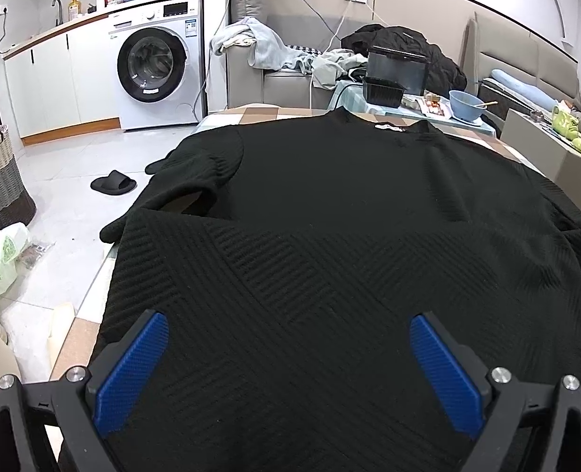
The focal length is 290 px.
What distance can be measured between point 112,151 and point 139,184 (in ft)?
1.79

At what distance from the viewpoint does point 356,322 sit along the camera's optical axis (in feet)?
0.62

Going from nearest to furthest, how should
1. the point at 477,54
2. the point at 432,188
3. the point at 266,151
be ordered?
the point at 432,188 < the point at 266,151 < the point at 477,54

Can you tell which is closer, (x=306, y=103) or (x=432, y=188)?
(x=432, y=188)

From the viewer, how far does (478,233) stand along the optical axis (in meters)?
0.24

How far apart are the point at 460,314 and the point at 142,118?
2.01m

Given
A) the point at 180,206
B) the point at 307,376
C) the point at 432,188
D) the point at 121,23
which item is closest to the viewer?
the point at 307,376

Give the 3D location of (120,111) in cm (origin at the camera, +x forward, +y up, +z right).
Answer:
(159.7, 83.6, -114.5)

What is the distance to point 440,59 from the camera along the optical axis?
4.334 ft

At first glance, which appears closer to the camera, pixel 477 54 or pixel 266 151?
pixel 266 151

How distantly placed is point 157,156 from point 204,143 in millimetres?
1208

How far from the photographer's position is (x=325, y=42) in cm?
179.0

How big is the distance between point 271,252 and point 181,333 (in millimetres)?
86

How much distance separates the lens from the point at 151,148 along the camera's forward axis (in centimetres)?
149.1

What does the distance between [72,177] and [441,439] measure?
176.7 cm

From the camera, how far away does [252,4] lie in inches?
54.50

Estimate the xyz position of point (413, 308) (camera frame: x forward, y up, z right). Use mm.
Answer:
(198, -54, 91)

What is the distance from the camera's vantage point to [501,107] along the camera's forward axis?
68.70 inches

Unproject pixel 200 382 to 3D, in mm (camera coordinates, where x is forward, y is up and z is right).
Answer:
(154, -88, -54)

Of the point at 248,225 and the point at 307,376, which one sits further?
the point at 248,225

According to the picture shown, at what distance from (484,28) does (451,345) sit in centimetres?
309.8

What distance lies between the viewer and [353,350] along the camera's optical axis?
6.98 inches

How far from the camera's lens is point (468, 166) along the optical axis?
386mm
